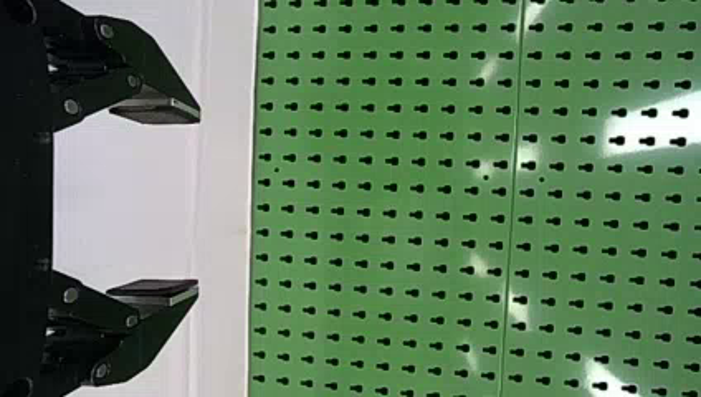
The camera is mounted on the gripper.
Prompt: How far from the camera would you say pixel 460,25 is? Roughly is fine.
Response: 654mm or so.

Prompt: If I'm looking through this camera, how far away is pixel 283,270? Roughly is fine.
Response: The camera is 706mm from pixel 283,270.

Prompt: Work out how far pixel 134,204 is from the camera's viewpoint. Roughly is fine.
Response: It's 657mm away.

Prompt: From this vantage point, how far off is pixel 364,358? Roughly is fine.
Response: It's about 687mm away.

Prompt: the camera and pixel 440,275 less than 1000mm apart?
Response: yes

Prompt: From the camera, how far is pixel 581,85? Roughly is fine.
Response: About 633mm.

